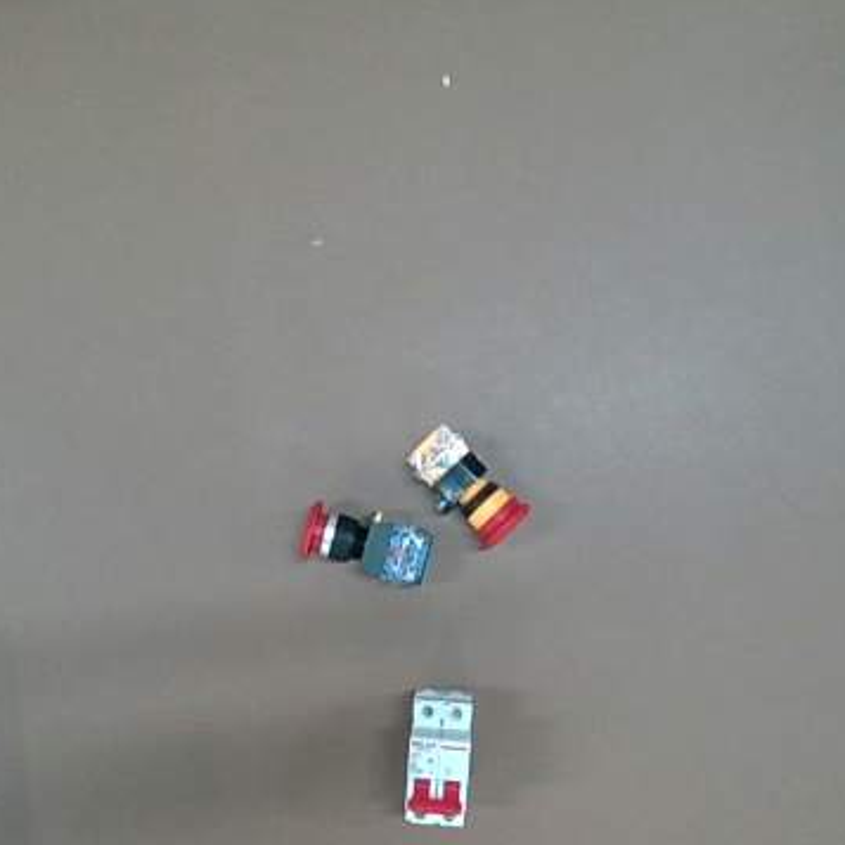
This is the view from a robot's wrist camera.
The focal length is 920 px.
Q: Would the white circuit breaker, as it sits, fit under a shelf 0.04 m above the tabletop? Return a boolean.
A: False
